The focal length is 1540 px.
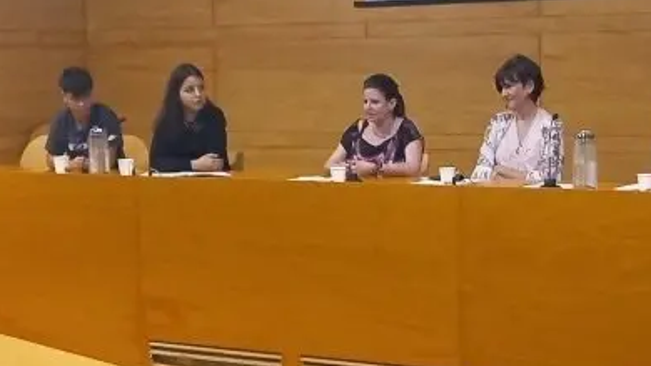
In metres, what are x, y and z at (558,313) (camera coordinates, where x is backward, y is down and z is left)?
(-5.25, 0.44, -0.79)

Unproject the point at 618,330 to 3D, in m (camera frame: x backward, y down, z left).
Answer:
(-5.14, 0.49, -0.97)

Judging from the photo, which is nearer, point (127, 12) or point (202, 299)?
point (202, 299)

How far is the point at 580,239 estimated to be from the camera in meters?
5.17

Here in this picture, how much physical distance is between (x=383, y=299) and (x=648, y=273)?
1.03 meters

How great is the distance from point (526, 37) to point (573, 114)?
1.59 feet

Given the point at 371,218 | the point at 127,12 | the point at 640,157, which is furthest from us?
the point at 127,12

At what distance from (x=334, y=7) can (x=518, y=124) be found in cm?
297

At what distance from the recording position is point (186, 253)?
606 centimetres

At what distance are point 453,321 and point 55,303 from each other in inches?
72.0

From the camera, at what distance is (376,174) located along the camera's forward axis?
5995 millimetres

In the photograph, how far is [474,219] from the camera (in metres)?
5.40

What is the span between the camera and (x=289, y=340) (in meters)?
5.86

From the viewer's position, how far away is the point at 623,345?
16.8ft

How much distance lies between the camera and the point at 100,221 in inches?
246

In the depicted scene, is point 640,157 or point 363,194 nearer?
point 363,194

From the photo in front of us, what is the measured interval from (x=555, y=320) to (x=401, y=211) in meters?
0.69

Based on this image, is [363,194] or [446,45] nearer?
[363,194]

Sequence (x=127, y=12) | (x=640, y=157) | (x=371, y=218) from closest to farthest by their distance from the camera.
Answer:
(x=371, y=218) → (x=640, y=157) → (x=127, y=12)

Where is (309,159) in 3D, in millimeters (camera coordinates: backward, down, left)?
(-8892, -135, 91)

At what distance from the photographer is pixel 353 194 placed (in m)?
5.65

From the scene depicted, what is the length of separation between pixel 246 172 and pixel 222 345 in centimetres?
70

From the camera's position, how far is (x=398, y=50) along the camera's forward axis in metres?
8.54
